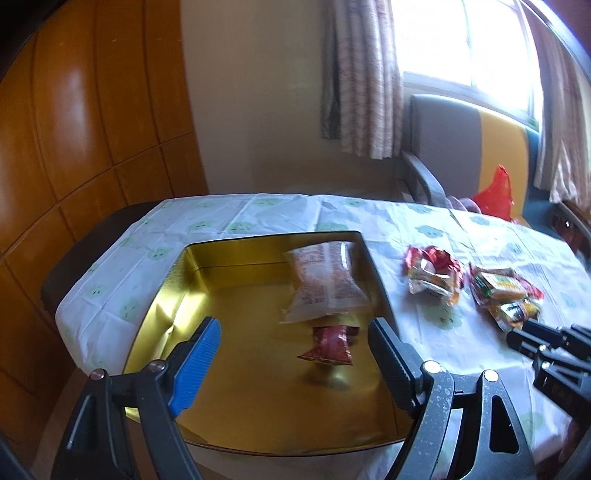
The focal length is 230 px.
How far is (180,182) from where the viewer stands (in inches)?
55.87

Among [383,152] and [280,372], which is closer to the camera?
[280,372]

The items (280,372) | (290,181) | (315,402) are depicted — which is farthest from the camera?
(290,181)

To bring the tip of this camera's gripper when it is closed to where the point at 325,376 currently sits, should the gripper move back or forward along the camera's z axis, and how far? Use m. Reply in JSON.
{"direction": "forward", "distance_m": 0.083}

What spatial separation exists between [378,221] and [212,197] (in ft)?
1.527

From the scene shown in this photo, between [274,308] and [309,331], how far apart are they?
0.058 metres

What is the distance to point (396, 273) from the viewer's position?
0.324 metres

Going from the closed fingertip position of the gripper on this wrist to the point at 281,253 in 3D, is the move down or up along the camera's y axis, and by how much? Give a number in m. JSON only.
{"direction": "up", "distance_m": 0.040}

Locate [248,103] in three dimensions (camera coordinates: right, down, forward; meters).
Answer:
(-0.295, -1.021, 1.237)

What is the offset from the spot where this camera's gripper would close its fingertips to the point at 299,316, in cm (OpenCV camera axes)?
(0.7, 3.2, 12.0)

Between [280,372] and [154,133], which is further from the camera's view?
[154,133]

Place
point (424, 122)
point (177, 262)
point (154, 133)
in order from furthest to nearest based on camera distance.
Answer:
point (154, 133) → point (424, 122) → point (177, 262)

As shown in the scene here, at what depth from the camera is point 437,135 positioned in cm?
83.1

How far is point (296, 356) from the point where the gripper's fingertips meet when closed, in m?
0.130

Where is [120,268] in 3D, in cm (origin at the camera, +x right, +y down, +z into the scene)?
(-39.0, 2.5, 40.3)

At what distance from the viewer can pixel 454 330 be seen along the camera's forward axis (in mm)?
230

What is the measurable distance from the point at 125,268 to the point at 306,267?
1.326 feet

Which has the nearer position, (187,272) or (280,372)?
(280,372)

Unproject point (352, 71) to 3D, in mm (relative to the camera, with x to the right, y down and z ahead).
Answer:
(286, -893, 790)

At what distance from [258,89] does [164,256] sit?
1.313 m

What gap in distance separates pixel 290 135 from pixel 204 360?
148.1 cm

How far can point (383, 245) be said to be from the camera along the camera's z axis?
37.8 cm

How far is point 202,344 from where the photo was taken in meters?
0.091

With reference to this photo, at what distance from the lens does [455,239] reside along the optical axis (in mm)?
379

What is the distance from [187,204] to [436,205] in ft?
2.546

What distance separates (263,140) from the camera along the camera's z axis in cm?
137.8

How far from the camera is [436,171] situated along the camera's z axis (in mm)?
910
